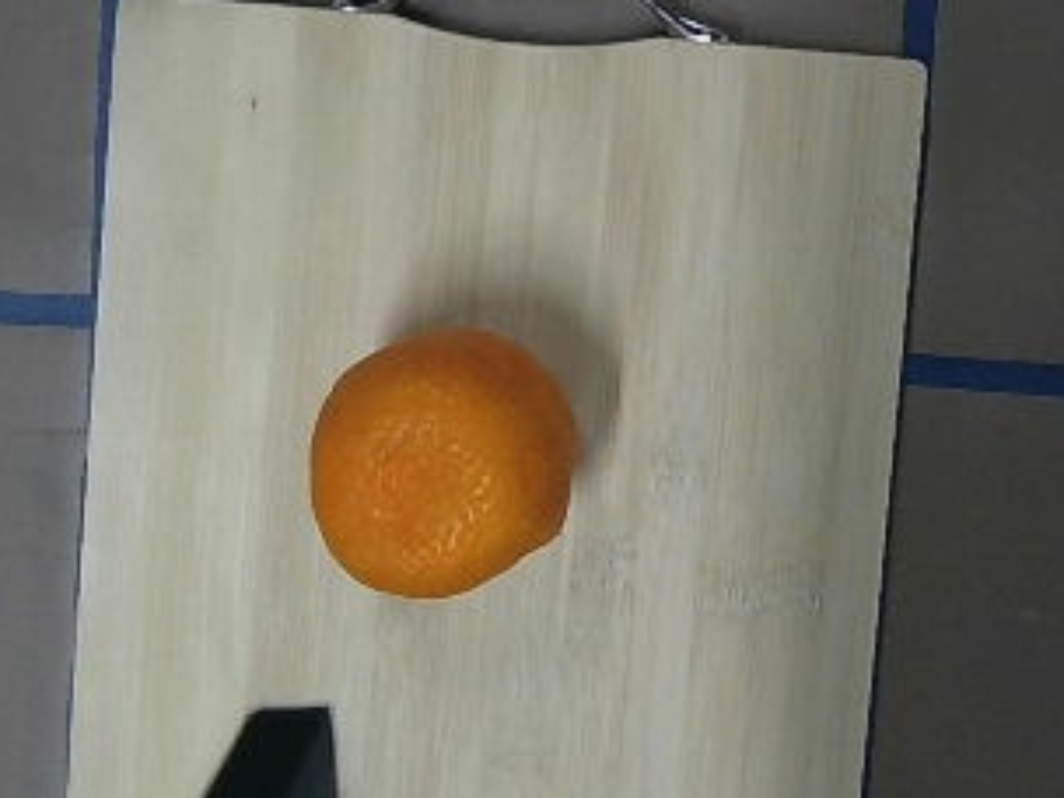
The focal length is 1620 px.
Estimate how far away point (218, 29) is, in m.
0.488
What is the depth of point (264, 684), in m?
0.498
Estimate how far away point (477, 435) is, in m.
0.420
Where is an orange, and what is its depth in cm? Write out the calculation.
Location: (446, 463)
Opposite edges: (322, 538), (557, 385)
Span in the image = √((557 - 322)² + (538 - 385)²) = 280 px
Real span ≈ 7.4 cm
Depth = focal length · real span / span in the image = 1620 · 7.4 / 280 = 42.8 cm
